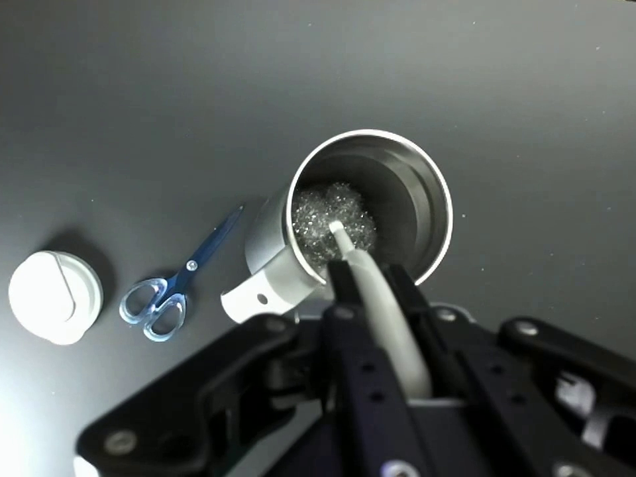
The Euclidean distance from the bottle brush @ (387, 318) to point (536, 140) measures 409 millimeters.
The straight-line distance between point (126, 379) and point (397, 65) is 411 millimeters.
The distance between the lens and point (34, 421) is 493 millimeters.
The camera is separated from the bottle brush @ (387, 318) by 138 millimeters.
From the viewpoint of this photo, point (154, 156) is 448 millimeters away.
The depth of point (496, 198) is 491 millimeters.
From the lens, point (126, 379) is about 493 millimeters away.
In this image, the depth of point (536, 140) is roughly 482 millimeters.
